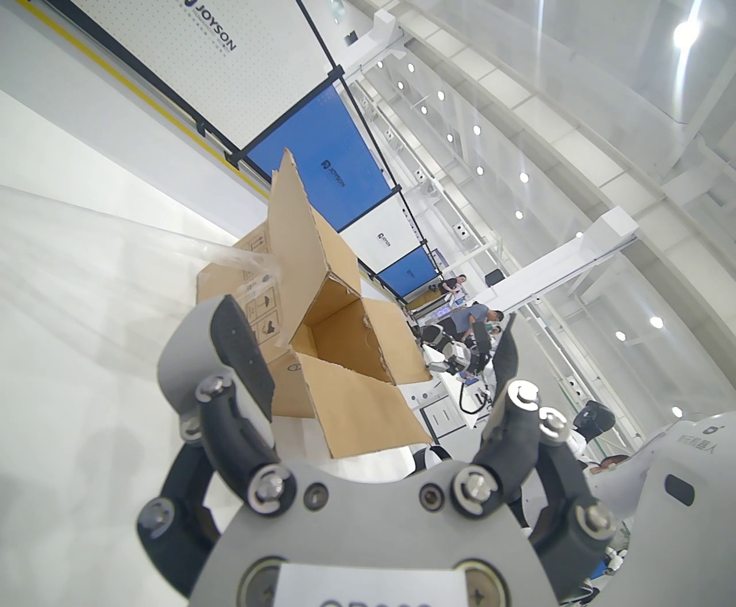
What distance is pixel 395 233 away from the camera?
13.201 feet

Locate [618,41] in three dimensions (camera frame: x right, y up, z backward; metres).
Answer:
(3.595, 3.899, -3.497)

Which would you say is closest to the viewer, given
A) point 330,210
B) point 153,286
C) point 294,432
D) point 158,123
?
point 153,286

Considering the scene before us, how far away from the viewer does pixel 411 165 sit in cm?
670.2

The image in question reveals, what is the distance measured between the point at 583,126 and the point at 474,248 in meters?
3.185

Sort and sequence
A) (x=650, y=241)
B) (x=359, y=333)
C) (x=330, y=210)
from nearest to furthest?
1. (x=359, y=333)
2. (x=330, y=210)
3. (x=650, y=241)

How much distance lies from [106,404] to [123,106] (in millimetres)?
2032

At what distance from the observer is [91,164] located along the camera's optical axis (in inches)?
14.77

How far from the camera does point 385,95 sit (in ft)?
22.893

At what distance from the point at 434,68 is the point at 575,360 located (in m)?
7.811

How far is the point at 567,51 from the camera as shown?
13.811ft

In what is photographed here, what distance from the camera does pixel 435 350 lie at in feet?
2.254

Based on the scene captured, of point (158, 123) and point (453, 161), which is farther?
point (453, 161)

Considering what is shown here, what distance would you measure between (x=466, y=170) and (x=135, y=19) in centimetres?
718.9

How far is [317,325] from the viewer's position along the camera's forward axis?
2.255 feet

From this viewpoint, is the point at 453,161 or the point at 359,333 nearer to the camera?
the point at 359,333

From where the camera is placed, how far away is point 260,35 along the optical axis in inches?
66.82

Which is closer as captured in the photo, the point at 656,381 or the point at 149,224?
the point at 149,224

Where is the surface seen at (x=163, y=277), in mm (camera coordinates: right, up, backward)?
(-315, 38, -395)

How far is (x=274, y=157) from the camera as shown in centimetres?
244.4

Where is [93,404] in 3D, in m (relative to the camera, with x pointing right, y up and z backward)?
(-0.272, -0.098, -0.247)

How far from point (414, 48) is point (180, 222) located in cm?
853.3

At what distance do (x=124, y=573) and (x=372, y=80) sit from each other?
8909mm
